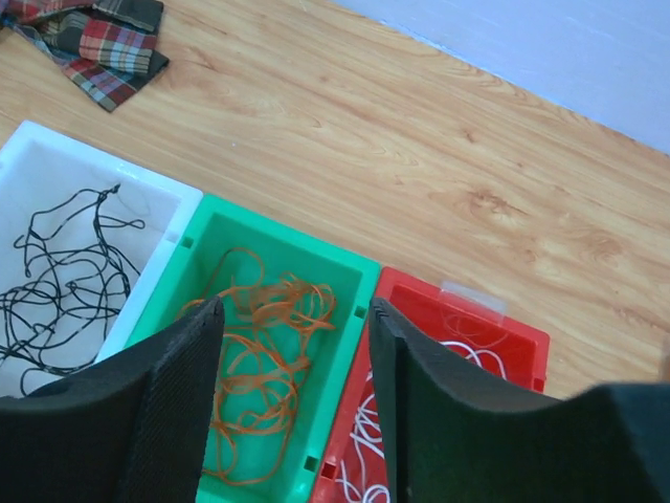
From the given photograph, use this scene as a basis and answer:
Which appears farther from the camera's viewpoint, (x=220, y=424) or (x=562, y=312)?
(x=562, y=312)

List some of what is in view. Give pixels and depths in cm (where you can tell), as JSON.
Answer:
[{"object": "red tray", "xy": [515, 328], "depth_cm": 29.4}, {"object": "green tray", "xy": [303, 262], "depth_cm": 29.8}, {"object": "orange cables", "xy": [268, 351]}]

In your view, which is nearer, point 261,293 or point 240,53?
point 261,293

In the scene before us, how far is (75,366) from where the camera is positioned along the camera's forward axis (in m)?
0.294

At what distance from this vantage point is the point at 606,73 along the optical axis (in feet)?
1.424

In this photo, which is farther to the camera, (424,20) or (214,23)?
(424,20)

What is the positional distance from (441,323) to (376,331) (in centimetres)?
18.6

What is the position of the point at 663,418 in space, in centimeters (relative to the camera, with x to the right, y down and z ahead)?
(2.4, 1.2, 3.4)

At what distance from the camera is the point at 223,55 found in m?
0.410

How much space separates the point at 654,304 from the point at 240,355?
0.373m

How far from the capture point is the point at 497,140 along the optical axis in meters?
0.445

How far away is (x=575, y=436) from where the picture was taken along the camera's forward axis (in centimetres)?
4.0

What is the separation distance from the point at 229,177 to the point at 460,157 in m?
0.214

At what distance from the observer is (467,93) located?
457 mm

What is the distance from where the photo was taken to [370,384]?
329 mm

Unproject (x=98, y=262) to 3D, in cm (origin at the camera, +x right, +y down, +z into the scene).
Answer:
(-16.8, 0.8, 31.2)

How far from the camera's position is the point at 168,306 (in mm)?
251

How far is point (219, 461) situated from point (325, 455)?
0.093 meters
